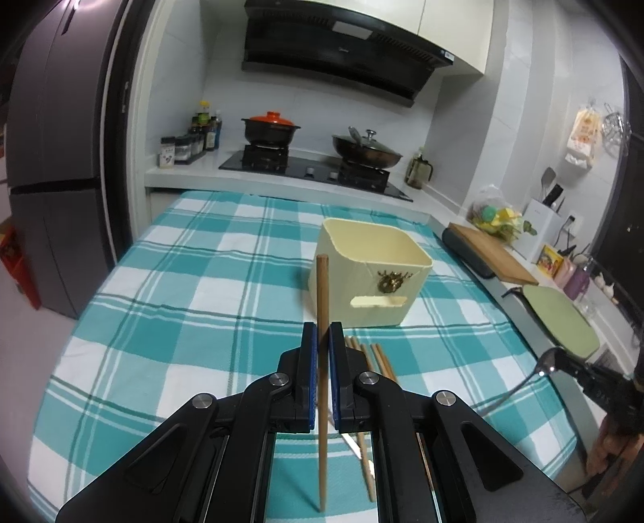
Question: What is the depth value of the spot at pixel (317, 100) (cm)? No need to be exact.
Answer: approximately 107 cm

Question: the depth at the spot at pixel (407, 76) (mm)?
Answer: approximately 884 mm

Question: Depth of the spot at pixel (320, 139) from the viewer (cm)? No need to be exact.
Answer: approximately 119 cm

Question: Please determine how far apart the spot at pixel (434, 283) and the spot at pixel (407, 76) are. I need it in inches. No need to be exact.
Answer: approximately 40 in

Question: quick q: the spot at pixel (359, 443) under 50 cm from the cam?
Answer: yes

